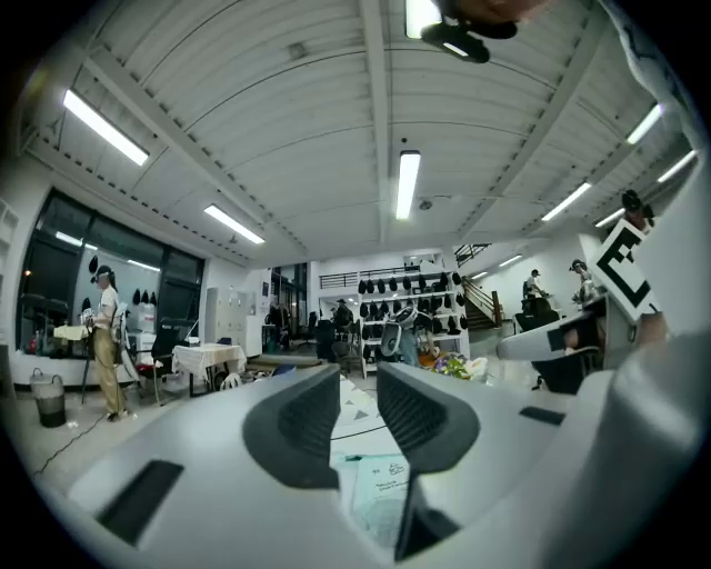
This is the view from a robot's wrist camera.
Query: Quick one: the spot at pixel x=278, y=316 or the spot at pixel x=479, y=225, which is farther out from the camera?
Result: the spot at pixel x=278, y=316
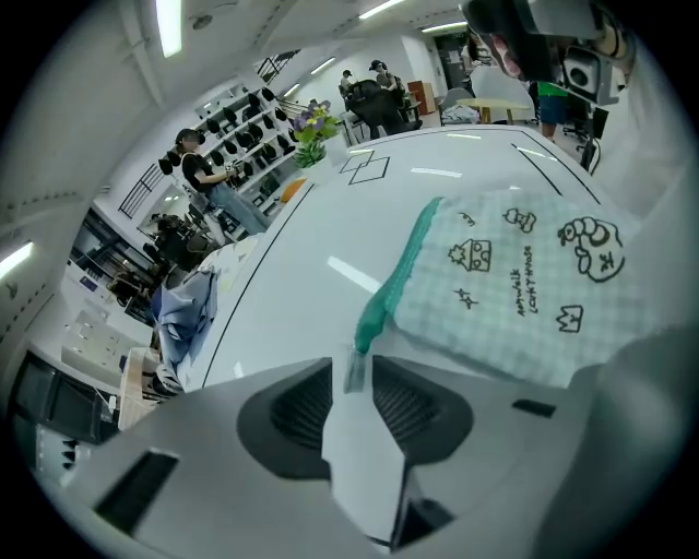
Query: Quick one: the spot at pixel x=317, y=269 or the spot at pixel x=363, y=177, which is farther out from the camera?
Result: the spot at pixel x=363, y=177
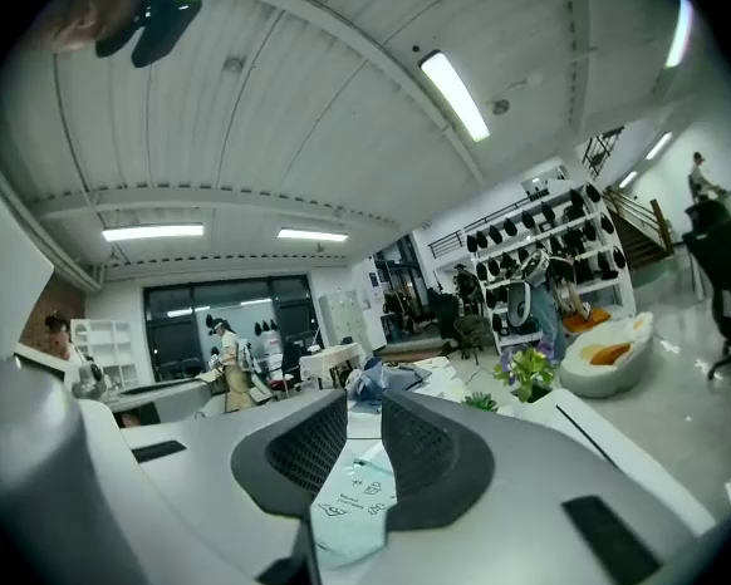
Query: Quick one: the spot at pixel x=406, y=226 or the spot at pixel x=304, y=182, which is farther out from the camera?
Result: the spot at pixel x=406, y=226
